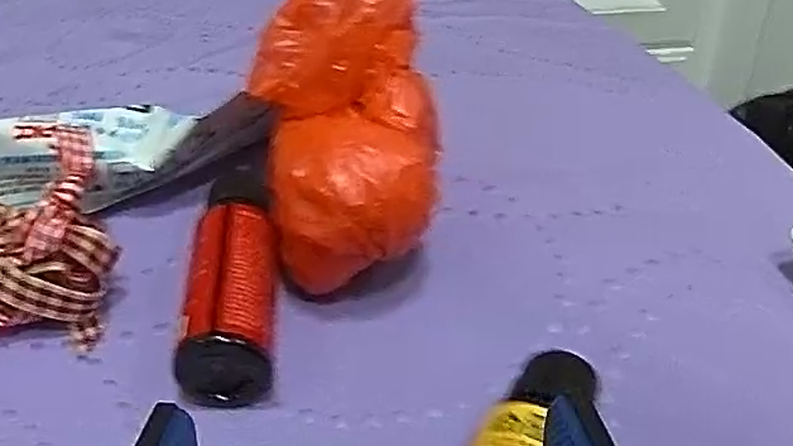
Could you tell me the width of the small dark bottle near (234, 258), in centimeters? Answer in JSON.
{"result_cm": 2.1}
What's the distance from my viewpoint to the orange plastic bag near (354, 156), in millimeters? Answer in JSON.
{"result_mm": 188}
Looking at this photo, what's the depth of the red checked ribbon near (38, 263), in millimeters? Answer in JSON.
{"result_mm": 185}
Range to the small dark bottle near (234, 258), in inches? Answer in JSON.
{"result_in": 7.4}
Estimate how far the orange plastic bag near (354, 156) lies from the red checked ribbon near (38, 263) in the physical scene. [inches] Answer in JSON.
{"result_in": 3.3}
